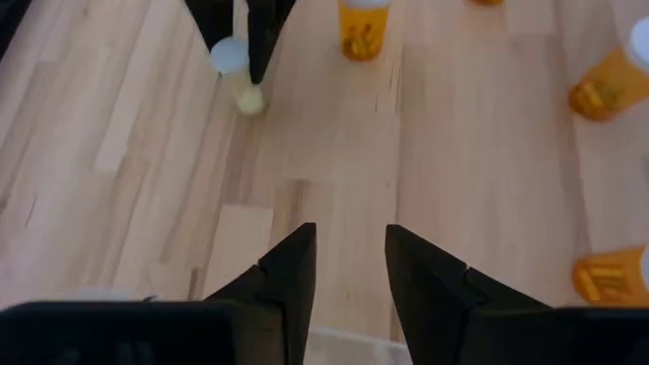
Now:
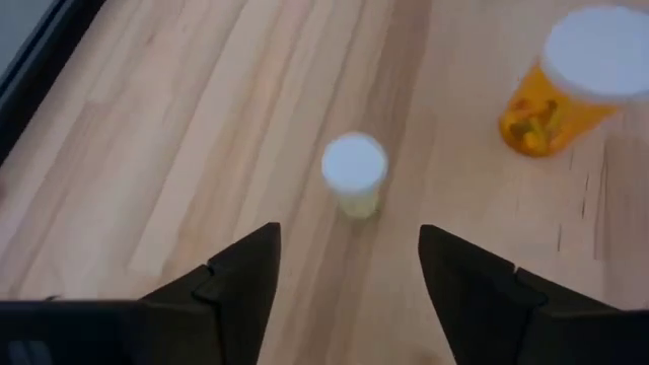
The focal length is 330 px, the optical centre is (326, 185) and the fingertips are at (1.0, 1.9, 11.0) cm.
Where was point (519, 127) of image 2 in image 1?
[349, 41]
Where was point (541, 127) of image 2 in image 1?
[362, 39]
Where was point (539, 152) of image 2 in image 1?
[363, 56]
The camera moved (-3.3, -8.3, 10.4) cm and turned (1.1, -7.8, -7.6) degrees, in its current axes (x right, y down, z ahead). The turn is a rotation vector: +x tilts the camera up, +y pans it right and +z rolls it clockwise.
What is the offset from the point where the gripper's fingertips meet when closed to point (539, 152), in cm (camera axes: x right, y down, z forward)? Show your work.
In image 1: (363, 56)
Lens distortion: small
Corrected for the turn = (363, 56) rotated by (-1.1, 7.8, 7.6) degrees = (426, 69)
Shift in x = 426 - 539 = -113 px
Pixels from centre = 426 - 326 = 100 px
Depth = (focal length * move right - pixels from centre * move ahead) / shift = (330 * (-3.3) - 100 * 10.4) / (-113) = (-1089 - 1040) / (-113) = -2129 / (-113) = 18.8 cm
Right of the camera ≈ 12.3 cm
Down from the camera ≈ -1.9 cm
Offset = (right, down, depth) - fingertips = (12.3, -1.9, 18.8) - (1.0, 1.9, 11.0) = (11.3, -3.8, 7.8) cm
Would closing now pinch that exact spot? no
